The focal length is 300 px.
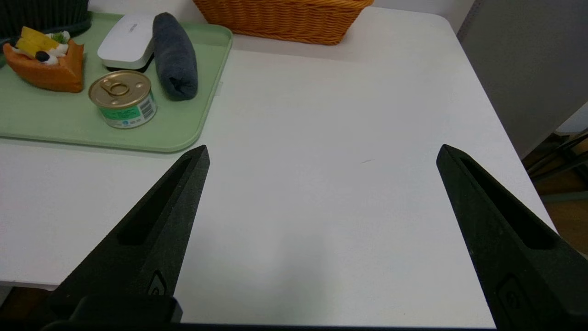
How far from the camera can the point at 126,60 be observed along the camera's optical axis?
1.265 feet

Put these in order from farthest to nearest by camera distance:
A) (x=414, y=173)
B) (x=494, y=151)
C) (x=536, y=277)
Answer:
(x=494, y=151), (x=414, y=173), (x=536, y=277)

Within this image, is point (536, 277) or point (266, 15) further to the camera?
point (266, 15)

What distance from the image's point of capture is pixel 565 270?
0.215 ft

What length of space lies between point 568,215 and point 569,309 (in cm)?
162.2

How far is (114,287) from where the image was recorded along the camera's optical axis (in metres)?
0.061

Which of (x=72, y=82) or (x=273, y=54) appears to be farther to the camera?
(x=273, y=54)

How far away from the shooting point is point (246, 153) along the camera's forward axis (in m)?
0.340

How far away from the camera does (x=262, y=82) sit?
0.423 m

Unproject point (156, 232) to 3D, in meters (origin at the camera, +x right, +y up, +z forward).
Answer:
(-0.035, -0.016, 0.075)

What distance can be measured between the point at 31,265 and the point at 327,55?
1.452 feet

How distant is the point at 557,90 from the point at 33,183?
1012 mm

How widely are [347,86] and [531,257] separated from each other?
0.391 meters

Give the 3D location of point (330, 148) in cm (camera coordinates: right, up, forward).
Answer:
(4.1, 2.2, 35.7)

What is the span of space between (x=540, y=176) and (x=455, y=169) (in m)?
1.371

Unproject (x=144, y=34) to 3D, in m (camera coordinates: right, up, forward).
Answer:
(-0.212, 0.185, 0.411)

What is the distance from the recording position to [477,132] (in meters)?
0.397

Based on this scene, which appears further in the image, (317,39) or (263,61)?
(317,39)

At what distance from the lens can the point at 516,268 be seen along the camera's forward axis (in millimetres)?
72

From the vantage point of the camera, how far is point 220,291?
0.815ft

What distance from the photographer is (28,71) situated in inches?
13.77

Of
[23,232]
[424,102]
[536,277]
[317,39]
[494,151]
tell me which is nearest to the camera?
[536,277]

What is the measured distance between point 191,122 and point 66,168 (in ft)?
0.448
